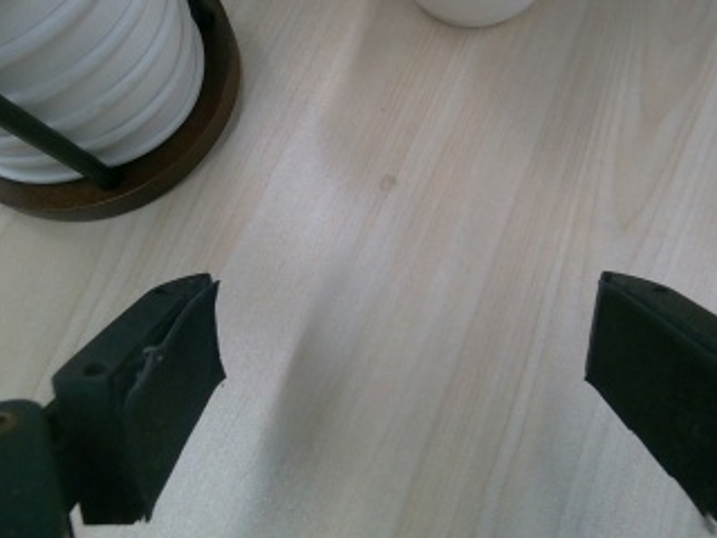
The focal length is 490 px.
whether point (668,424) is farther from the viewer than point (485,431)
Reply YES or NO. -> NO
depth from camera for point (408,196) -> around 16.7 cm
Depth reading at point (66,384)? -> around 6.0 cm
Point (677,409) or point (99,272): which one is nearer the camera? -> point (677,409)
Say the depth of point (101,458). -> around 6.4 cm
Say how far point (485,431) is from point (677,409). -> around 8.2 cm
